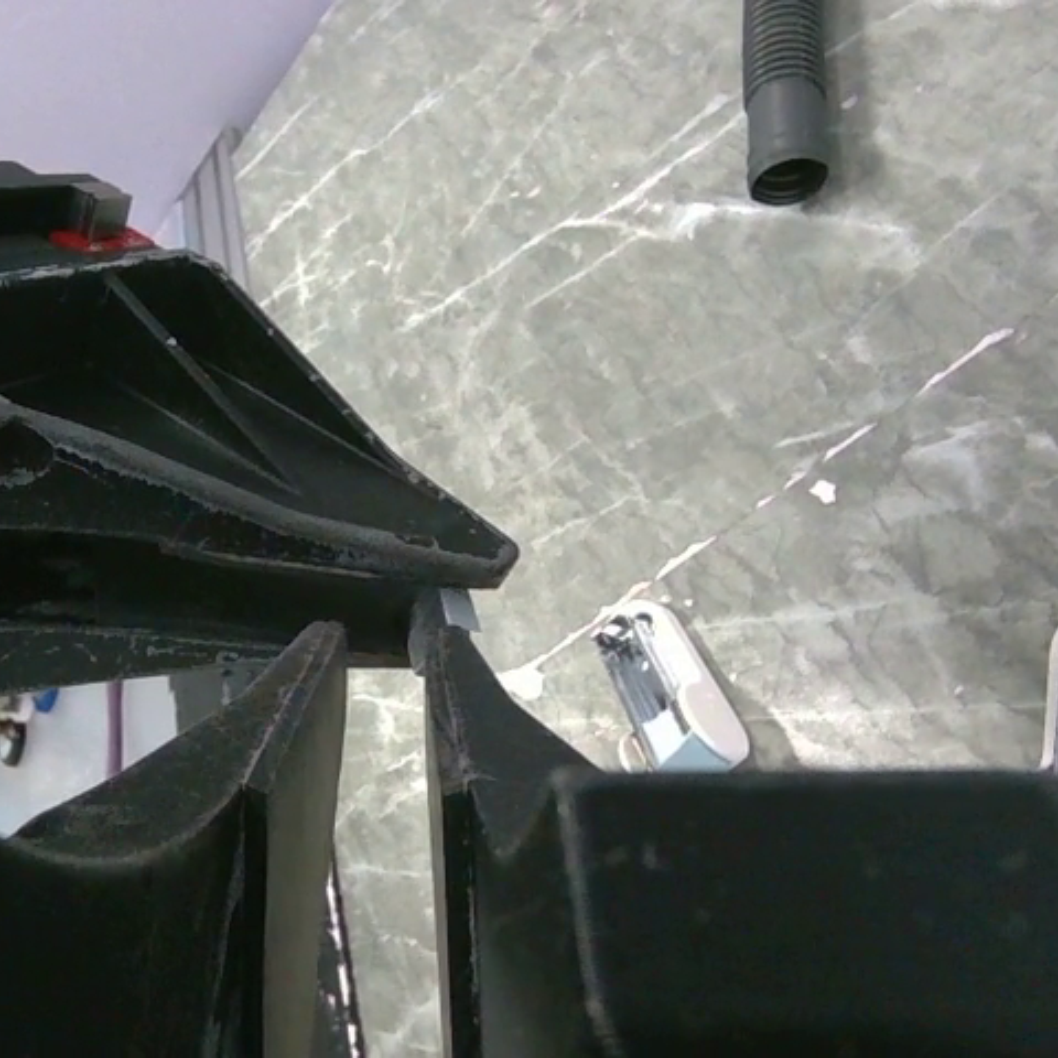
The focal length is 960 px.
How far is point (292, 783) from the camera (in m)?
0.091
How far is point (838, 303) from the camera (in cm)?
28.9
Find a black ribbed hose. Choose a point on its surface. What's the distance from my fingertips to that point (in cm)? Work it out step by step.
Where the fingertips would meet: pixel (385, 645), depth ≈ 14.9 cm
Black ribbed hose: pixel (785, 82), depth ≈ 29.6 cm
Forward = object depth − fingertip depth = 29.6 − 14.9 = 14.7 cm
Right of the fingertips ≈ 11.9 cm
Down from the fingertips ≈ -15.6 cm
Total distance = √(forward² + right² + down²) = √(14.7² + 11.9² + (-15.6)²) = 24.5 cm
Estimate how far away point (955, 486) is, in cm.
24.9
